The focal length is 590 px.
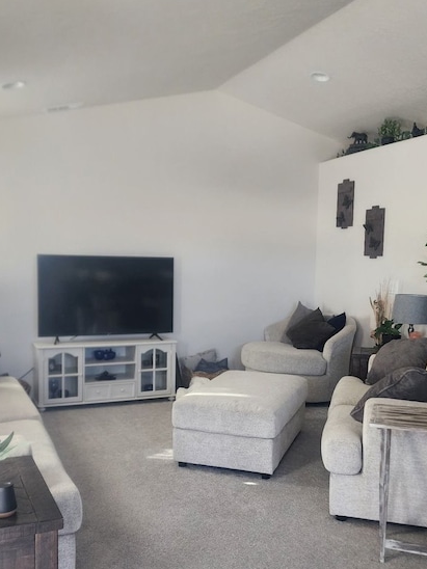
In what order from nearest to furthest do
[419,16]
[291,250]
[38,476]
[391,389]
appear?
1. [38,476]
2. [391,389]
3. [419,16]
4. [291,250]

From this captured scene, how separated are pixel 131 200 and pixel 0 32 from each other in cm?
272

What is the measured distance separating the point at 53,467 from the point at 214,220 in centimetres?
397

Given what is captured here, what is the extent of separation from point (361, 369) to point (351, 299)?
3.65ft

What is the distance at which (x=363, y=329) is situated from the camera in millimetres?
5761

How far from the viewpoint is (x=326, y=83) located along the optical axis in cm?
517

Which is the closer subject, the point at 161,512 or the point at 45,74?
the point at 161,512

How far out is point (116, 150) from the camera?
569cm

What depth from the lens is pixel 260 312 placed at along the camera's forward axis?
6370 mm

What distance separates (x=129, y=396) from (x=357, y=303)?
2.39 metres

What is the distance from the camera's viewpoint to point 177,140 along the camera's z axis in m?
5.92

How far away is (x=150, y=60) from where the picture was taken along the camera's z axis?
4.39m

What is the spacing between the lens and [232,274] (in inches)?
245

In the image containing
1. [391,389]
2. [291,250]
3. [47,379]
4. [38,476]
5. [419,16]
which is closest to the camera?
[38,476]

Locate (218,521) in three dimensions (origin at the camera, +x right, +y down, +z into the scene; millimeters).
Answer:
(26, 1221, 2991)

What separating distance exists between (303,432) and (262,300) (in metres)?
2.09

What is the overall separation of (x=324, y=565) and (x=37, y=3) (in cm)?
294

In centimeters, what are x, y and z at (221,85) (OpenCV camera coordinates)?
(8, -194, 584)

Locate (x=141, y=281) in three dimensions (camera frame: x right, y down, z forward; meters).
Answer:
(-0.69, -0.02, 5.66)

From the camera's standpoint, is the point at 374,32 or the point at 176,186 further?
the point at 176,186

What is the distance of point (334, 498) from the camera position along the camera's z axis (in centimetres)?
300

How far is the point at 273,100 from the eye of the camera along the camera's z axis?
5884mm

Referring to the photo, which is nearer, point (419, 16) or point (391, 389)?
point (391, 389)
